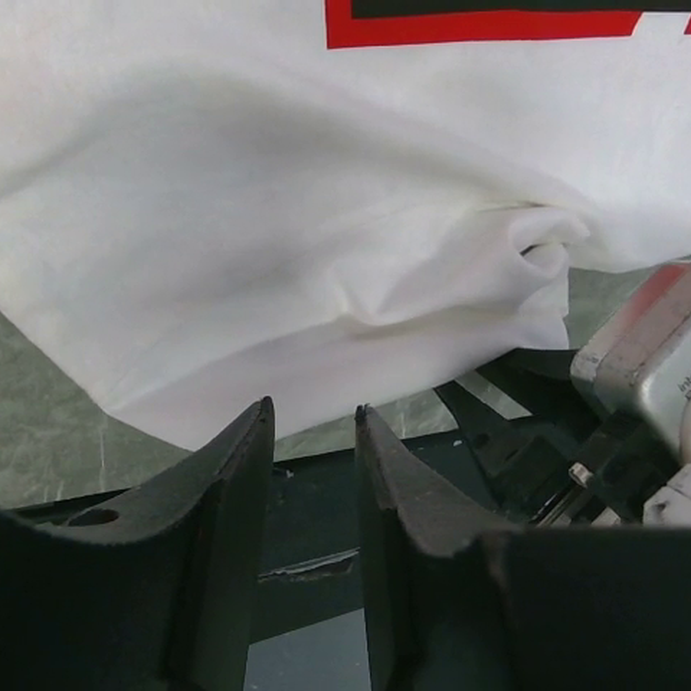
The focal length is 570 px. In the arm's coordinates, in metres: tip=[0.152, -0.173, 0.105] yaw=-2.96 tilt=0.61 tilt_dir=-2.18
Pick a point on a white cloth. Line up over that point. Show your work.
White cloth: at (225, 212)
Where the gripper would land: (215, 294)
Error right in the picture ≈ 0.007 m
Error up in the picture ≈ 0.032 m
Picture right, in the arm's axes = (cos(yaw), sin(yaw)) = (cos(-2.96), sin(-2.96)) = (-0.984, -0.181)
Picture up, in the arm's axes = (-sin(yaw), cos(yaw)) = (0.181, -0.984)
Move = error right · picture right + error up · picture up = 0.007 · (-0.984, -0.181) + 0.032 · (0.181, -0.984) = (-0.001, -0.033) m
Target = tip + move = (0.152, -0.173) + (-0.001, -0.033) = (0.151, -0.206) m
Length of the move = √((-0.001)² + (-0.033)²) = 0.033 m
Lined up before moving (within 0.02 m)? 0.033 ≥ 0.02, so no
